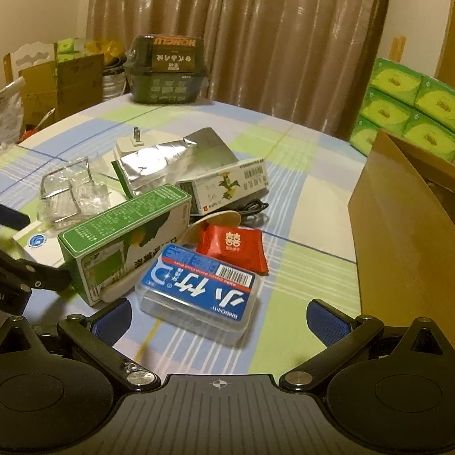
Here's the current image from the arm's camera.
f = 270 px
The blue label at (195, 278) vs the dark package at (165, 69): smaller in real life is the blue label.
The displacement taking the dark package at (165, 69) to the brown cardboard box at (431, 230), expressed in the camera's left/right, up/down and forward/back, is 27 centimeters right, 37 centimeters down and 37 centimeters back.
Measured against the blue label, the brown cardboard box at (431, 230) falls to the right in the image.
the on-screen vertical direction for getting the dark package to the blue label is down
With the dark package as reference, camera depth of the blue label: closer.
